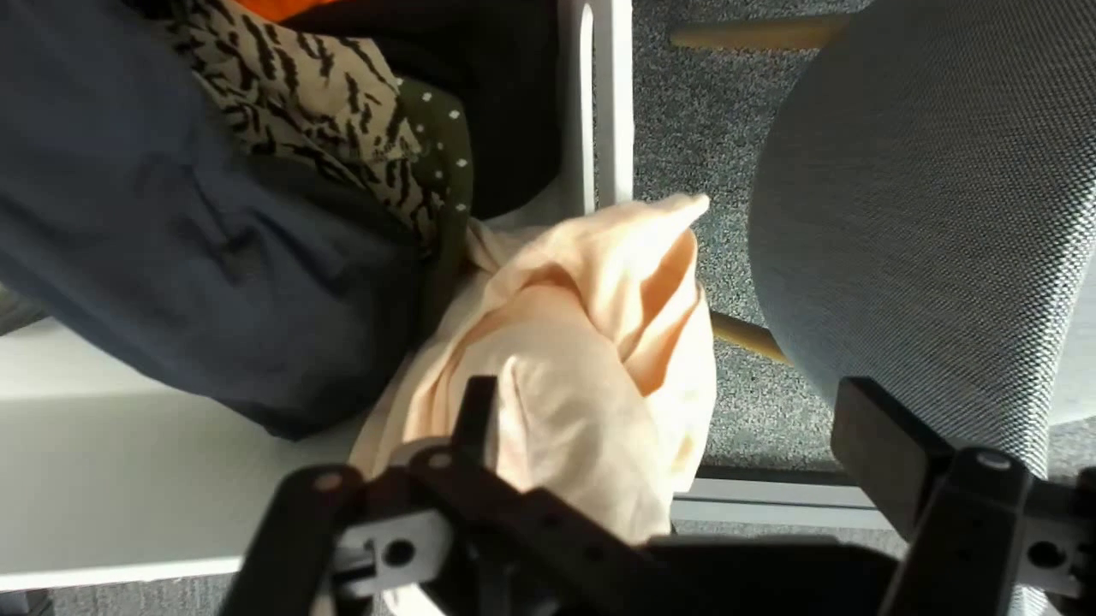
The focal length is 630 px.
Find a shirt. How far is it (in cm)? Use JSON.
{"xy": [574, 376], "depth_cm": 18.6}
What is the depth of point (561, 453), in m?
0.18
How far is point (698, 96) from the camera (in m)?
0.96
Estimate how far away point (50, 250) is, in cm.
18.4
